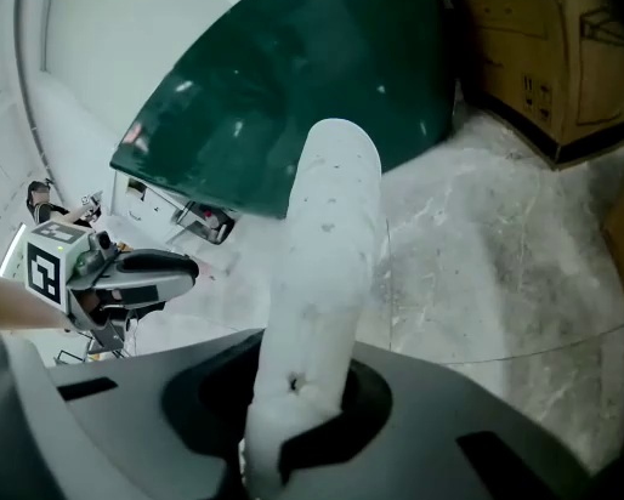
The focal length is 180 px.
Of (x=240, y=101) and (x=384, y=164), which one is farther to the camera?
(x=384, y=164)

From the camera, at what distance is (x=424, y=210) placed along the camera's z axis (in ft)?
1.32

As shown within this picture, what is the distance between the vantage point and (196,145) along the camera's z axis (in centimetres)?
35.9

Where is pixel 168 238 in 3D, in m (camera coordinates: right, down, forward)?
(-1.181, -0.079, 1.238)

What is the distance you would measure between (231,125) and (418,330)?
569mm

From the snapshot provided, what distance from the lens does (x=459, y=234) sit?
333mm

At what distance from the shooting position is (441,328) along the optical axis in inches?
11.19

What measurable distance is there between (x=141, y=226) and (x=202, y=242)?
24.40 inches

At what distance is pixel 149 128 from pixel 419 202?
69.2cm

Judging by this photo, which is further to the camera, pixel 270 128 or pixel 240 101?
pixel 270 128

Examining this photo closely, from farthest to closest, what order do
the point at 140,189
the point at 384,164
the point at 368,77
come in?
1. the point at 140,189
2. the point at 384,164
3. the point at 368,77

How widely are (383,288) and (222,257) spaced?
769 mm

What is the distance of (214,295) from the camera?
736 millimetres

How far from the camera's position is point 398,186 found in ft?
1.57

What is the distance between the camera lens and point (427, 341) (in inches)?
11.26

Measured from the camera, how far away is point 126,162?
0.35m

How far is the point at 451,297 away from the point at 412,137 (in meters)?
0.41

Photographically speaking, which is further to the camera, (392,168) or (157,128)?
(392,168)

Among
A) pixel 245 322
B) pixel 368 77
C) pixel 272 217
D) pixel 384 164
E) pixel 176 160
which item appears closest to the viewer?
pixel 368 77

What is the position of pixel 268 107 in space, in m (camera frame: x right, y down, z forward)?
(-0.084, -0.302, 0.315)

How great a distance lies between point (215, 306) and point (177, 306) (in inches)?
17.28

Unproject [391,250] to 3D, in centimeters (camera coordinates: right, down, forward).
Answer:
(18.3, 0.3, 41.1)

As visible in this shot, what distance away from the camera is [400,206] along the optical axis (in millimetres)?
448
